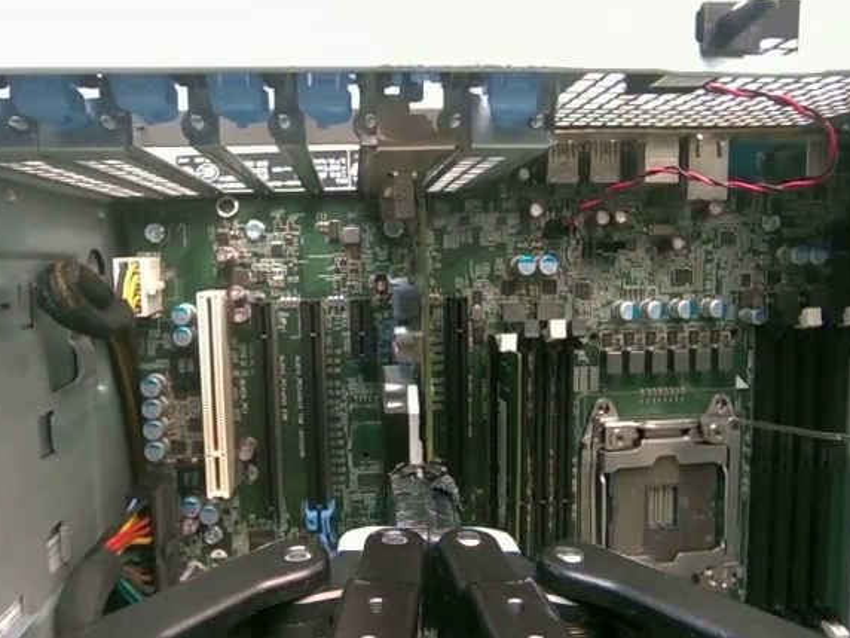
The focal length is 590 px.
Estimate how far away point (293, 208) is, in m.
0.247
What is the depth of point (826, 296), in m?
0.263
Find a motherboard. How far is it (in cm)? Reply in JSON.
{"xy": [569, 339], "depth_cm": 24.4}
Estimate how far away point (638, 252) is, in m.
0.258
